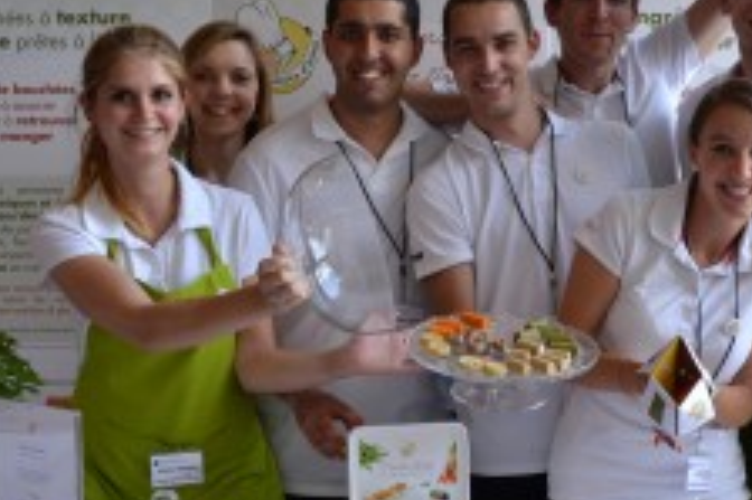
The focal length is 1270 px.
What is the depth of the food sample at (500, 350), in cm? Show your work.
Edge pixels: (413, 339), (582, 355)
Physical size ≈ 27.8 cm
Apparent size = √((582 − 413)² + (355 − 339)²) = 170 px
Depth = focal length × physical size ÷ apparent size = 1270 × 27.8 ÷ 170 = 207.7 cm
